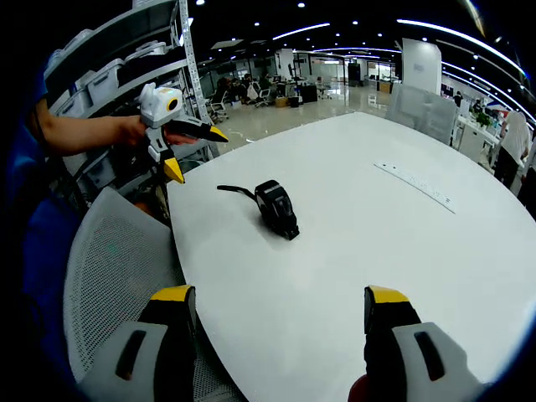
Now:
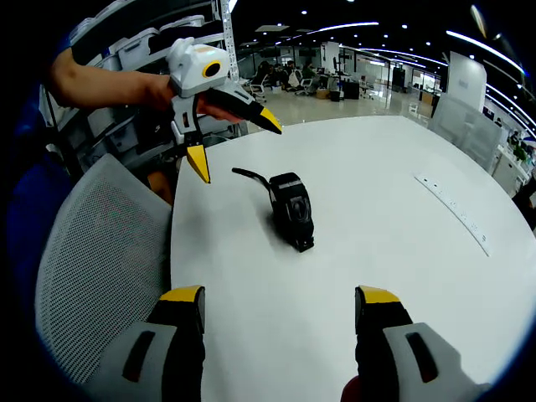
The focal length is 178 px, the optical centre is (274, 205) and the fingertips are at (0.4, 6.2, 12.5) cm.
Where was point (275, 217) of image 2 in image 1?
[264, 217]
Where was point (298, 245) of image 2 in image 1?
[287, 235]
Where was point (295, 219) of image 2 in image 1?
[281, 214]
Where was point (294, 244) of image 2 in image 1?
[284, 234]
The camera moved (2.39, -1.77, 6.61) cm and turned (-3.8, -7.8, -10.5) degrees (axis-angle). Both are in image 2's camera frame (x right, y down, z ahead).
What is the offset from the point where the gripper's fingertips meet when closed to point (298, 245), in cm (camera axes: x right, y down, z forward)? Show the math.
In image 1: (287, 235)
Lens distortion: too large to triangulate
Depth by eye ≈ 25.1 cm
Right of the camera ≈ 3.4 cm
Down from the camera ≈ 5.8 cm
Offset = (right, down, depth) - fingertips = (3.4, 5.8, 25.1) - (0.4, 6.2, 12.5) = (3.0, -0.4, 12.6) cm
If I closed now, would that point be between the fingertips? no
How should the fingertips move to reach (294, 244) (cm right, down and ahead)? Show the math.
In image 1: (284, 234)
Lens distortion: small
Without the rotation = (284, 234) rotated by (3.8, 7.8, 10.5) degrees = (304, 226)
Parallax in y = 226 - 244 = -18 px
Pixels from centre = 226 - 205 = 21 px
Depth = (focal length · move down - pixels from centre · move ahead) / parallax = (178 · (-1.77) - 21 · 6.61) / (-18) = (-315.06 - 138.81) / (-18) = -453.87 / (-18) = 25.2 cm
Right of the camera = (x - centre x) · depth / focal length = (294 - 274) · 25.2 / 178 = 2.8 cm
Down from the camera = (y - centre y) · depth / focal length = (244 - 205) · 25.2 / 178 = 5.5 cm
Offset = (right, down, depth) - fingertips = (2.8, 5.5, 25.2) - (0.4, 6.2, 12.5) = (2.4, -0.7, 12.7) cm
If I closed now, would that point be between the fingertips? no
